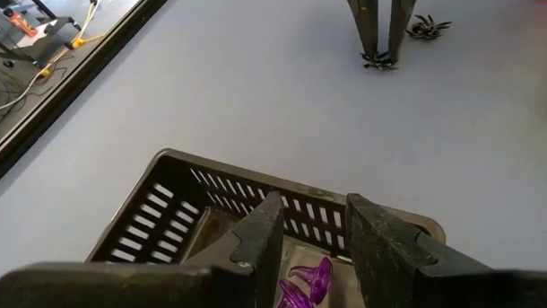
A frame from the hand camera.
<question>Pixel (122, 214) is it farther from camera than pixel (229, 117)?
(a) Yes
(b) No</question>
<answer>b</answer>
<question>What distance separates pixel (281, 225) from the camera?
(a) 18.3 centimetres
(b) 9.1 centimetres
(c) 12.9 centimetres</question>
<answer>b</answer>
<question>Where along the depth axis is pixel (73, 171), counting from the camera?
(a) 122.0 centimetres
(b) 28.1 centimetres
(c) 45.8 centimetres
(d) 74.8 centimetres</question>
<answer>b</answer>
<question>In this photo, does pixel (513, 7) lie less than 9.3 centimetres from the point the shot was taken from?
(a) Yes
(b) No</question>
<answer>b</answer>
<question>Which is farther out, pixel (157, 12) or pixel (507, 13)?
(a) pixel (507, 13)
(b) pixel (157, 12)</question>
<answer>b</answer>
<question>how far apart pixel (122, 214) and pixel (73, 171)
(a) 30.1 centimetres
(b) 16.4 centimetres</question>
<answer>b</answer>
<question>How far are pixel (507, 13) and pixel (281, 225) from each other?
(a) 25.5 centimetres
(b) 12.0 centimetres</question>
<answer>a</answer>
